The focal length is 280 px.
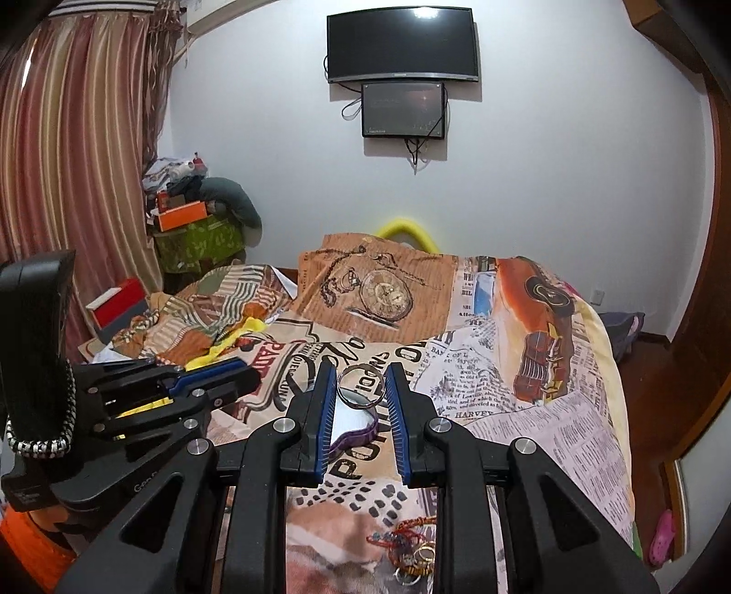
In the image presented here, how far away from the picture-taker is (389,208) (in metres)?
1.412

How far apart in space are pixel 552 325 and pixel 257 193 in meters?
1.662

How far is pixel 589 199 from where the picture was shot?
100.6 cm

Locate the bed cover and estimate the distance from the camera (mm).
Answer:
[526,411], 306 mm

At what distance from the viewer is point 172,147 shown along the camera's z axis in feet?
5.201

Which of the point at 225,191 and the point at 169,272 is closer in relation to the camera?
the point at 225,191

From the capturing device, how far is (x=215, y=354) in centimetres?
49.2

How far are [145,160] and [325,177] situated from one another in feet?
4.444

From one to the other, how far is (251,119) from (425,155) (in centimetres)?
105.1

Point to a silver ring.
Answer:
[361, 386]

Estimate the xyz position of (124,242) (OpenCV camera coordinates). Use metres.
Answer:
(-1.422, -0.366, 1.268)

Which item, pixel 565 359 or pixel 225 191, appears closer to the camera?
pixel 565 359

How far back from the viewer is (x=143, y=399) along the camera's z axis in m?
0.128

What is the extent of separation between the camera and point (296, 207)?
1.562 meters

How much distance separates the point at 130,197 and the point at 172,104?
873 mm

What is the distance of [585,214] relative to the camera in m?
1.051

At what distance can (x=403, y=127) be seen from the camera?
43.95 inches

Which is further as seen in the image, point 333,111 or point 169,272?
point 169,272

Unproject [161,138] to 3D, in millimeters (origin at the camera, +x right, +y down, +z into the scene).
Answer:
(-1462, -1231, 1474)
